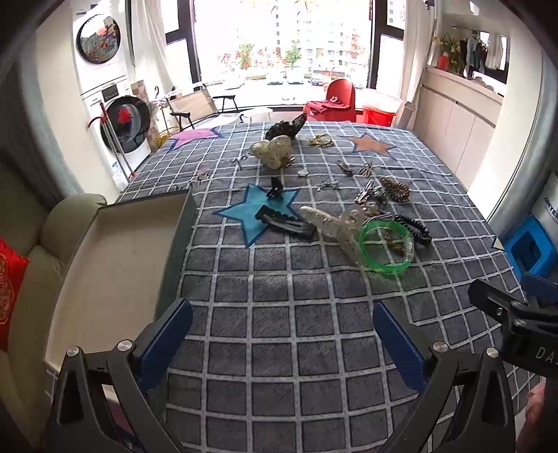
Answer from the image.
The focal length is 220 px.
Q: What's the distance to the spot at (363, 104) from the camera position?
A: Approx. 161.4 cm
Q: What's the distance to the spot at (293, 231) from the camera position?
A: Approx. 27.8 cm
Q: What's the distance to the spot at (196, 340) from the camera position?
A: Approx. 19.0 cm
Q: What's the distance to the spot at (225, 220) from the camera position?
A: Approx. 30.1 cm
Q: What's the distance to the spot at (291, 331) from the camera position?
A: Approx. 19.7 cm
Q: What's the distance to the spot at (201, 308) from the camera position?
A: Approx. 21.4 cm
